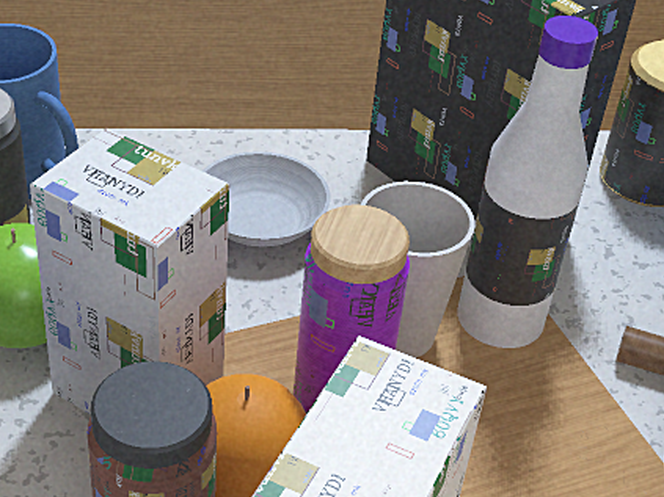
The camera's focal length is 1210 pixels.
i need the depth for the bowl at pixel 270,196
Roughly 36.3 inches.

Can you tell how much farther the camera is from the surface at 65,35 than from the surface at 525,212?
74.9 inches behind.

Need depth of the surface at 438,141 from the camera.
Roughly 35.2 inches from the viewpoint.

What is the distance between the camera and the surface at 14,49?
I'd say 35.4 inches.

